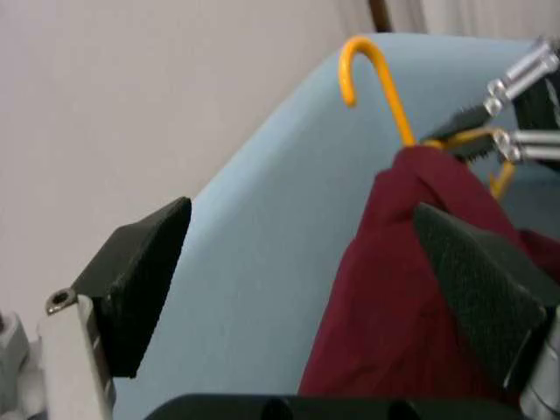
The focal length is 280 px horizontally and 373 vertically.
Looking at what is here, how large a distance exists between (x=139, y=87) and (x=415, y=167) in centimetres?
52.1

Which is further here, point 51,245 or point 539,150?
point 51,245

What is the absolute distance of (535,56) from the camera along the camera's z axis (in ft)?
0.826

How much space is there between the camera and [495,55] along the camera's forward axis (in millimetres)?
565

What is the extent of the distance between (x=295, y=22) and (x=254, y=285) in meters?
0.542

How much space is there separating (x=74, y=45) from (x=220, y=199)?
1.043 feet

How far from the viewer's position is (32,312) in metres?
0.472

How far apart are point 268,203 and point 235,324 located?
184mm

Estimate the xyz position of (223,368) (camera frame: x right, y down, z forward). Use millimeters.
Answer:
(-97, 214, 517)

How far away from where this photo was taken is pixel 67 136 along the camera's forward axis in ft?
1.605

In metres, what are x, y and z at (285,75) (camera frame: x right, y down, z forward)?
(0.023, -0.270, 0.752)

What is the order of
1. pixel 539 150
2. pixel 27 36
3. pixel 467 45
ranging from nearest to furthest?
pixel 539 150 < pixel 27 36 < pixel 467 45

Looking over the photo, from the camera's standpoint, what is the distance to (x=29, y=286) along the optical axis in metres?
0.468

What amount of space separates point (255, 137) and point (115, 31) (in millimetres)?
299

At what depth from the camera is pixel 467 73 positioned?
602 mm

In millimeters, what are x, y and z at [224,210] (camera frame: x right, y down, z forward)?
(-97, -2, 527)

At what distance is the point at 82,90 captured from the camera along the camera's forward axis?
49.8 cm

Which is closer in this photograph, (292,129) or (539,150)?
(539,150)

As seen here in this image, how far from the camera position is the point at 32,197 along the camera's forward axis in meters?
0.465

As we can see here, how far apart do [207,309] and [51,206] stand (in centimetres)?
29.5

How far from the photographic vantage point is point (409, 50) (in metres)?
0.675

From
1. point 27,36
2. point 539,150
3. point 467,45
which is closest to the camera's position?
point 539,150

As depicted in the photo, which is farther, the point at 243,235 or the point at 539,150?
the point at 243,235
